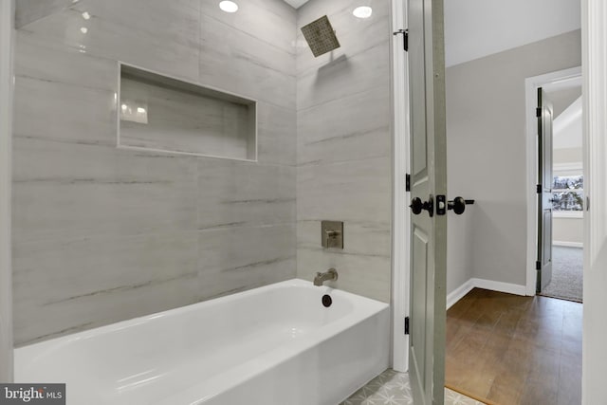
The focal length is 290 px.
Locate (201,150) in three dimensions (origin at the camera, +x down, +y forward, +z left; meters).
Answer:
(-0.33, 1.88, 0.65)

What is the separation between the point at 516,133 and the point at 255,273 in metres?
2.92

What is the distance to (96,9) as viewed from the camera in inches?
54.1

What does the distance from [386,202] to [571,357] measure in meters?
1.47

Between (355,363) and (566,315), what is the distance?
2104 mm

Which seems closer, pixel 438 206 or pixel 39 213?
pixel 438 206

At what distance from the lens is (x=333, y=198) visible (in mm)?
2043

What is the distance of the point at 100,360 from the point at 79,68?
132 centimetres

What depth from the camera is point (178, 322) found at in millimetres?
1591

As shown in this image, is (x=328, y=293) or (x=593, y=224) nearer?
(x=593, y=224)

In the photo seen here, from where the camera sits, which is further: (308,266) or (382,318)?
(308,266)

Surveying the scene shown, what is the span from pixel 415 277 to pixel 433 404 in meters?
0.58

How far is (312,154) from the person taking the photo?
2.17 m

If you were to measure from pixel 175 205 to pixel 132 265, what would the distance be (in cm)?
37

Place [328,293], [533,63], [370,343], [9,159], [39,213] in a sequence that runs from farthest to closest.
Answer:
[533,63] → [328,293] → [370,343] → [39,213] → [9,159]

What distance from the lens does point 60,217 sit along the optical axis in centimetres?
129

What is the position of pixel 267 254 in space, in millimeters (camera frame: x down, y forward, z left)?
(371, 2098, 253)

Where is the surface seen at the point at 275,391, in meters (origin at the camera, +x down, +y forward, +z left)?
(0.72, 1.12, 0.11)

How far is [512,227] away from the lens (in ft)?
9.96

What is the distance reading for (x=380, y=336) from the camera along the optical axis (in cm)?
168

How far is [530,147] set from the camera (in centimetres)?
290

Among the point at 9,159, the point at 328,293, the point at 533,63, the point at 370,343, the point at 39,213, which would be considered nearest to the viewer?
the point at 9,159

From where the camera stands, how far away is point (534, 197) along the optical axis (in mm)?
2904
